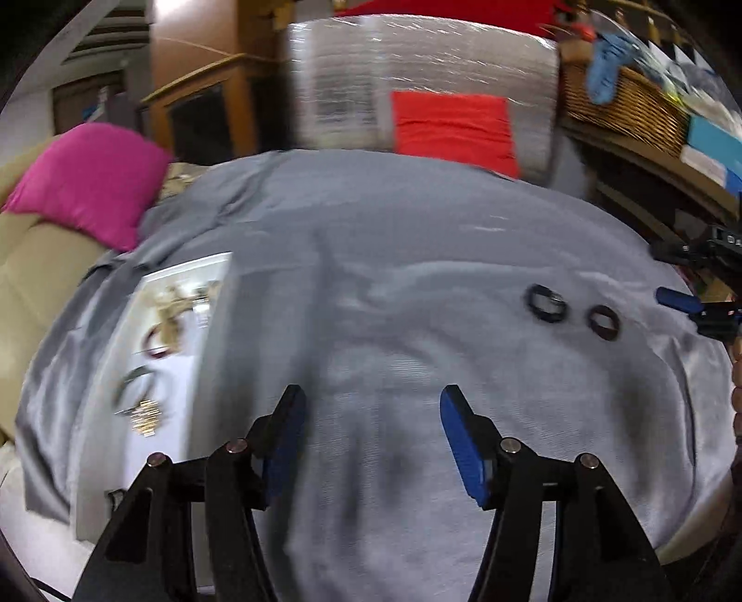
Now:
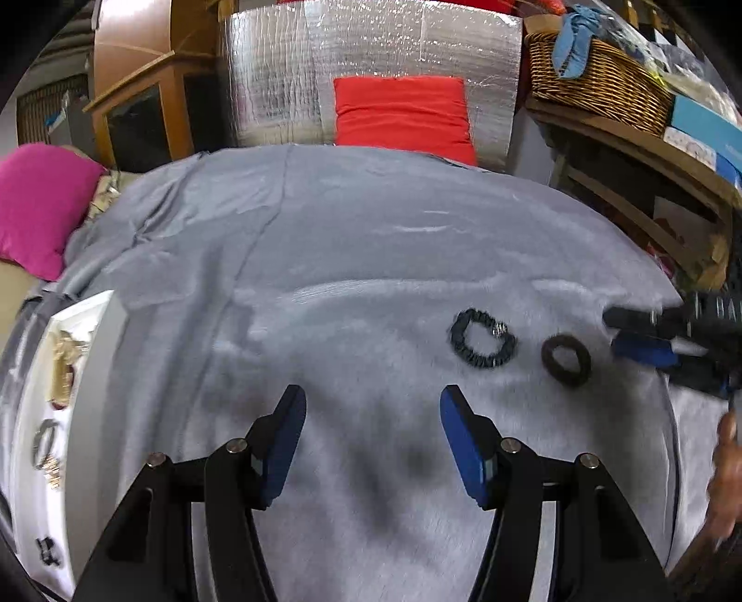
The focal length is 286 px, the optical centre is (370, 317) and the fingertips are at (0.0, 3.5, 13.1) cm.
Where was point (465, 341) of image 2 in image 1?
[534, 304]
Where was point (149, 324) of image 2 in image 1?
[265, 286]
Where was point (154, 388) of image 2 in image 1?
[287, 334]
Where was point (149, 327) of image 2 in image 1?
[266, 288]
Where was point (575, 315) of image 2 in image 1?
[608, 296]
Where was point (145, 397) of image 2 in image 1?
[279, 340]
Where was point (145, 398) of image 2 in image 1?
[279, 342]
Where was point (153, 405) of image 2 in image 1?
[288, 347]
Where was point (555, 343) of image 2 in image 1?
[595, 311]
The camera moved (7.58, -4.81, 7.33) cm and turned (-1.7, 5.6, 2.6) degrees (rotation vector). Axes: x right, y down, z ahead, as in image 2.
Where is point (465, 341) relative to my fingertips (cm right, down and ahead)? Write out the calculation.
In image 1: (534, 304)
Lens distortion: too large to triangulate
Depth by eye ~ 21.5 cm
Right of the camera ~ 7.5 cm
Down from the camera ~ 1.8 cm
From the fingertips = (right, down, depth) - fingertips = (7.5, 1.8, 21.5) - (0.0, 3.5, 13.1) = (7.5, -1.7, 8.4) cm
Between the fingers? no
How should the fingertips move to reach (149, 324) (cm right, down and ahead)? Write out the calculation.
In image 1: (265, 286)
Lens distortion: too large to triangulate
Depth by eye ~ 23.5 cm
Right of the camera ~ -23.4 cm
Down from the camera ~ 0.8 cm
From the fingertips = (right, down, depth) - fingertips = (-23.4, 0.8, 23.5) - (0.0, 3.5, 13.1) = (-23.4, -2.7, 10.4) cm
Between the fingers? no
